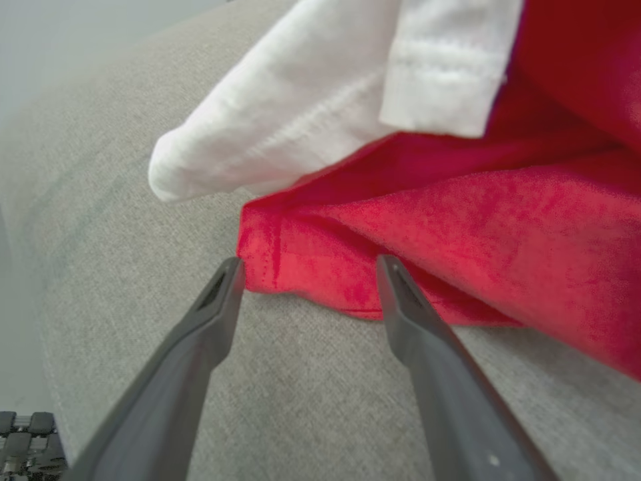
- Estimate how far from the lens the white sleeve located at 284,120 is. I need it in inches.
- 3.8 in, roughly.
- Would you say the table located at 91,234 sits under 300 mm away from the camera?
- Yep.
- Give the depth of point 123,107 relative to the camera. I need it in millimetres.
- I'd say 274 mm.
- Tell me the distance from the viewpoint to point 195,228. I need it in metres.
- Estimated at 0.174 m.
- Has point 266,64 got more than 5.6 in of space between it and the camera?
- Nope.
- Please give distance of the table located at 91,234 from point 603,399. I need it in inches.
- Roughly 9.8 in.
